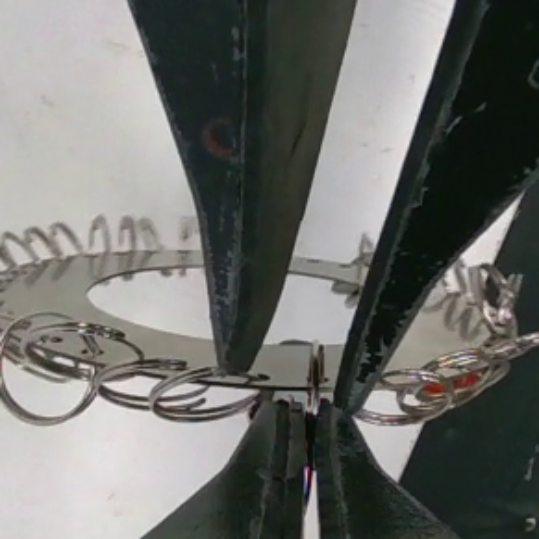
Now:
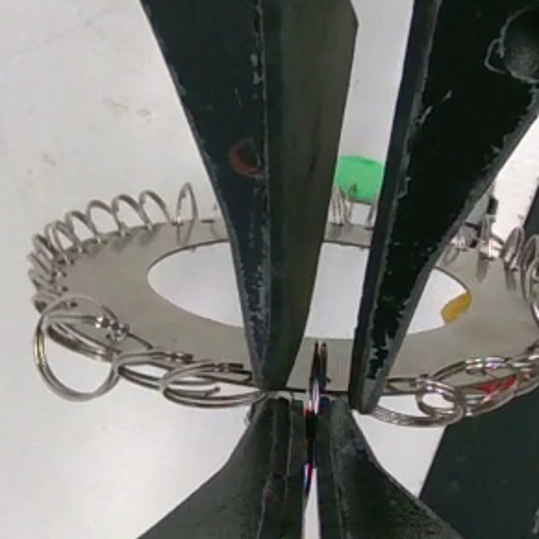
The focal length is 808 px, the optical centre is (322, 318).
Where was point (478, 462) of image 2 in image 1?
[476, 411]
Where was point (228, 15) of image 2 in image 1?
moved
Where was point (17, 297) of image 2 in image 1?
hidden
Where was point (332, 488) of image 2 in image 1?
on the gripper
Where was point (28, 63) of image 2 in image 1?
out of view
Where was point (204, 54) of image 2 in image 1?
moved
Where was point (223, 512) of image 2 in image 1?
on the gripper
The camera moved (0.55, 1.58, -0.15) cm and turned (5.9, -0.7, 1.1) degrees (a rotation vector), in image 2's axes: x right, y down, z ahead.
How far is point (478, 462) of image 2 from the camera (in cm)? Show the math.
In image 1: (476, 411)
Lens distortion: small
Corrected for the turn = (476, 411) rotated by (-5.9, 0.7, -1.1) degrees = (492, 494)
Disparity in y = 494 - 462 = 32 px
Pixels from centre = 494 - 318 = 176 px
Depth = (focal length · move down - pixels from centre · move ahead) / disparity = (808 · 1.58 - 176 · (-0.15)) / 32 = (1276.64 - (-26.4)) / 32 = 1303.04 / 32 = 40.7 cm
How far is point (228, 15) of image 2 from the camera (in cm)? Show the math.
In image 1: it moved, so can't triangulate
Depth by eye ≈ 9.2 cm
